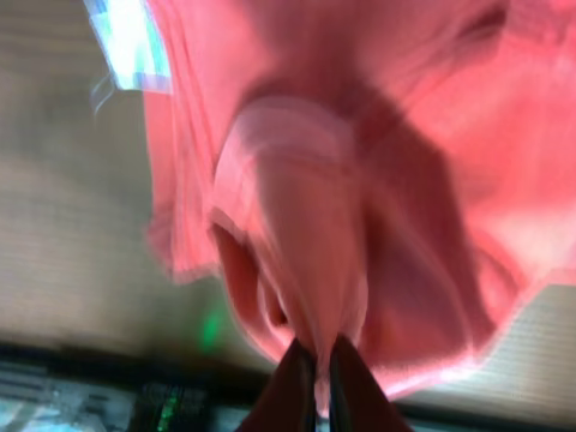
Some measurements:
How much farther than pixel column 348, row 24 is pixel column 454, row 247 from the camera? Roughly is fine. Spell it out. thirty-six millimetres
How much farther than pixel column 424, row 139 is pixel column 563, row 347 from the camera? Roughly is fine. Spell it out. thirty-nine millimetres
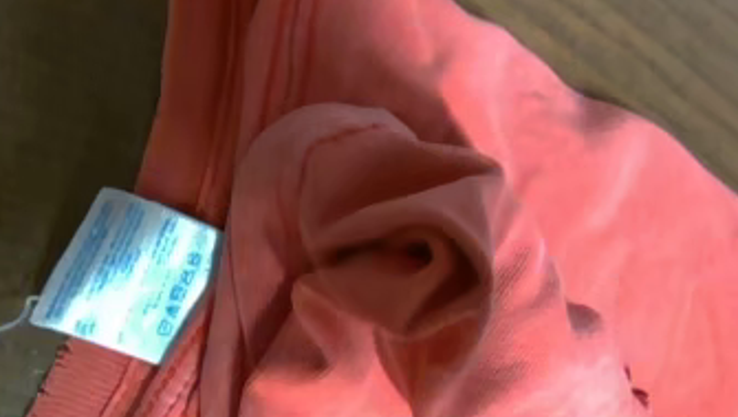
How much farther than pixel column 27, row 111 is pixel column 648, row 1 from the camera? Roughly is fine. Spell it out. ninety-five millimetres
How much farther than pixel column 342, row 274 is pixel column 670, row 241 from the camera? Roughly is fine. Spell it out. ninety millimetres
